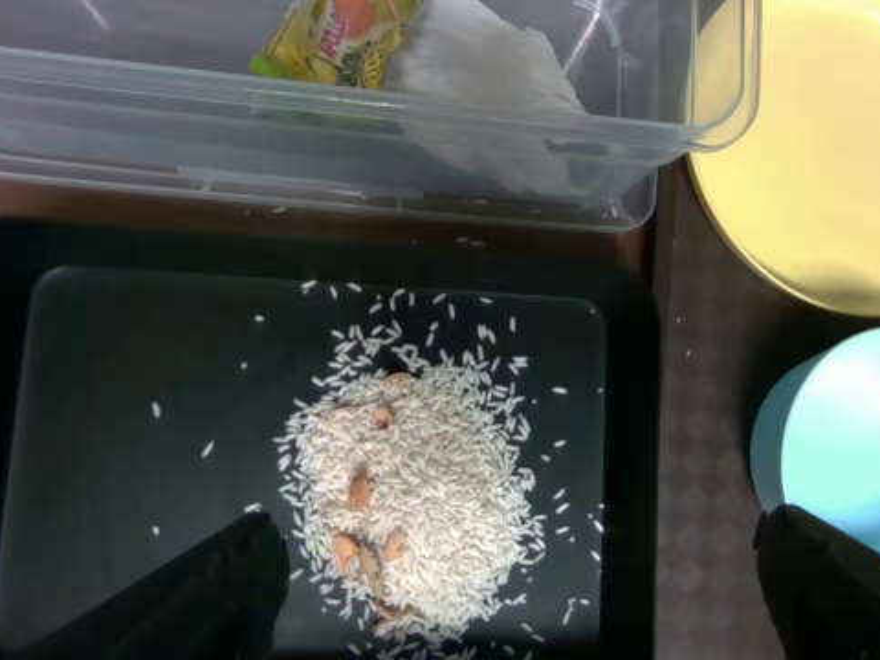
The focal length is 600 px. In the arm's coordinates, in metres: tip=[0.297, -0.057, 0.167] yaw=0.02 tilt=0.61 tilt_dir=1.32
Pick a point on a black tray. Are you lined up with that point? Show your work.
Black tray: pixel (94, 323)
Where the gripper would land if it went straight down: (440, 457)
Gap right in the image ≈ -0.145 m
Gap up in the image ≈ 0.055 m
Image right, in the arm's axes = (cos(yaw), sin(yaw)) = (cos(0.02), sin(0.02)) = (1.000, 0.020)
Image up, in the arm's axes = (-sin(yaw), cos(yaw)) = (-0.020, 1.000)
Move = gap right · image right + gap up · image up = -0.145 · (1.000, 0.020) + 0.055 · (-0.020, 1.000) = (-0.146, 0.052) m
New position = tip + move = (0.297, -0.057) + (-0.146, 0.052) = (0.151, -0.005) m
Distance to move = √((-0.146)² + 0.052²) = 0.155 m
Lined up (within 0.02 m)? 0.155 ≥ 0.02, so no
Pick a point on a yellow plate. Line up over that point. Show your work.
Yellow plate: pixel (855, 195)
Where the gripper would land if it went straight down: (440, 457)
Gap right in the image ≈ 0.214 m
Gap up in the image ≈ 0.134 m
Image right, in the arm's axes = (cos(yaw), sin(yaw)) = (cos(0.02), sin(0.02)) = (1.000, 0.020)
Image up, in the arm's axes = (-sin(yaw), cos(yaw)) = (-0.020, 1.000)
Move = gap right · image right + gap up · image up = 0.214 · (1.000, 0.020) + 0.134 · (-0.020, 1.000) = (0.211, 0.138) m
New position = tip + move = (0.297, -0.057) + (0.211, 0.138) = (0.508, 0.081) m
Distance to move = √(0.211² + 0.138²) = 0.252 m
Already lined up (within 0.02 m)? 0.252 ≥ 0.02, so no
